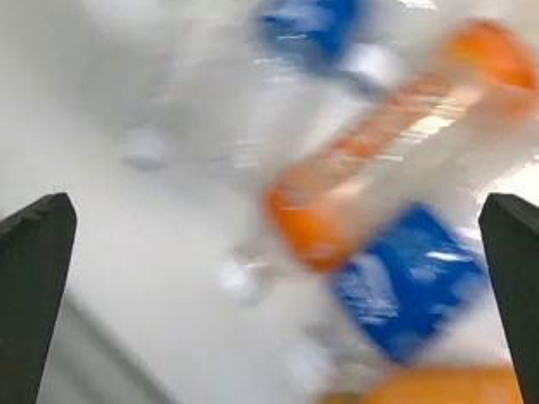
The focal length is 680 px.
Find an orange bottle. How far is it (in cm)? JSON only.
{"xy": [328, 202], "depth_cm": 37.8}
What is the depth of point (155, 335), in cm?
43.4
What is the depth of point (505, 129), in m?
0.404
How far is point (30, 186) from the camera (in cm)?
50.9
